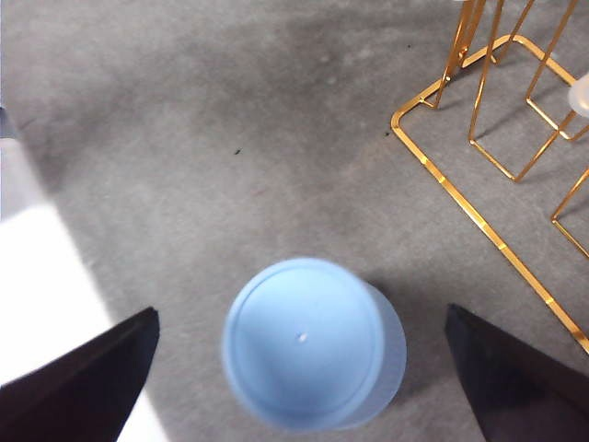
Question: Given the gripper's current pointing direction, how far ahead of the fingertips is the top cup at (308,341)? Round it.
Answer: 4 cm.

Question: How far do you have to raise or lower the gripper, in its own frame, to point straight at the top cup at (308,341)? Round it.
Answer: Down: 4 cm.

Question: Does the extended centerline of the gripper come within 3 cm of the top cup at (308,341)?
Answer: No.

